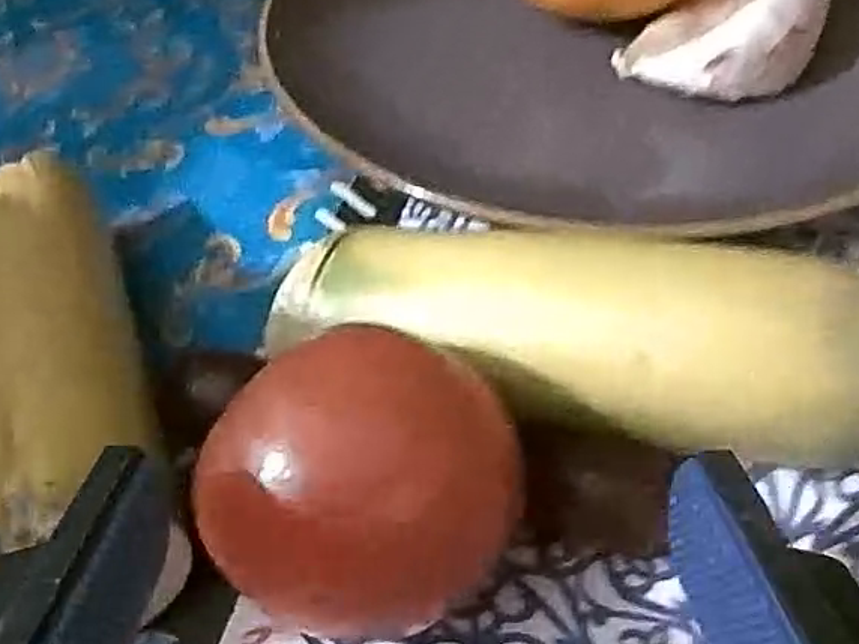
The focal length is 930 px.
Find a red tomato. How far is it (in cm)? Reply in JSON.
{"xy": [359, 481], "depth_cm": 11.8}
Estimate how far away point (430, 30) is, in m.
0.257
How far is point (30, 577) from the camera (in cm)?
8.1
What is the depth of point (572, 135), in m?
0.216
